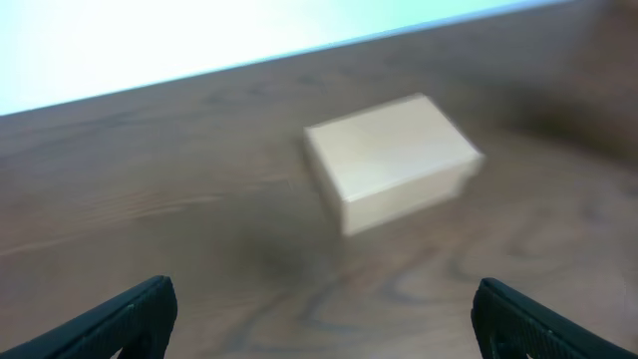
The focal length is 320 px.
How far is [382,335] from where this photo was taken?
1.296ft

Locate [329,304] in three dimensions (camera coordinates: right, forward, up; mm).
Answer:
(11, 420, -162)

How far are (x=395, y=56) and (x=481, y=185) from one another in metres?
0.365

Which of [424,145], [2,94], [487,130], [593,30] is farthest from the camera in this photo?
[593,30]

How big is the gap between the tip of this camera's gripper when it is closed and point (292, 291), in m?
0.357

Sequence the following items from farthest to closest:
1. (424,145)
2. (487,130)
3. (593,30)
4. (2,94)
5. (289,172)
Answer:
(593,30)
(2,94)
(487,130)
(289,172)
(424,145)

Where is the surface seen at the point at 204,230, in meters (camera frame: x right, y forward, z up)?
(-0.176, 0.488, -0.077)

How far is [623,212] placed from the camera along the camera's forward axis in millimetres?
477

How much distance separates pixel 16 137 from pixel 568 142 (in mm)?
1027

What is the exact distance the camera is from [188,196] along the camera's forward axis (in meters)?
0.525

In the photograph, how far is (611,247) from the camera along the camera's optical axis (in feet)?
1.464

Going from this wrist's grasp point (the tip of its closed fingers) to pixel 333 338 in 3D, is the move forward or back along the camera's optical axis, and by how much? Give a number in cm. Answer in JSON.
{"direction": "forward", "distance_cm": 30.1}

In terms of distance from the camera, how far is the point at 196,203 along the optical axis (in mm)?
517

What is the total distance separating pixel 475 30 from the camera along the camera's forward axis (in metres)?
0.768

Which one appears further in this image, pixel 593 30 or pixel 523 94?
pixel 593 30

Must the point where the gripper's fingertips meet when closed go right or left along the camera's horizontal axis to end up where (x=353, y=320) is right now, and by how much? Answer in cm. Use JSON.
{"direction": "right", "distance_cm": 4.1}

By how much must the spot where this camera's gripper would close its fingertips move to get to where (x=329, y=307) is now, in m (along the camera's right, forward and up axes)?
(0.011, 0.322, -0.131)

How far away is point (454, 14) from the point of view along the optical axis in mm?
812

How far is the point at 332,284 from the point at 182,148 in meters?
0.366

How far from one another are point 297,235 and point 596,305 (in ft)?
1.302

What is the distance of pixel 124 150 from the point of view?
1.940 feet

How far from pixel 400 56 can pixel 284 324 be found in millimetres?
598

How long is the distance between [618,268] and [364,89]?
0.492m

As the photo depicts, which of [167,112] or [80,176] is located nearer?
[80,176]

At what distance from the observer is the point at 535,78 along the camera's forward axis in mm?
661

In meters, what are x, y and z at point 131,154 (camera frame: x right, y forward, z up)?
(-0.346, 0.584, 0.047)
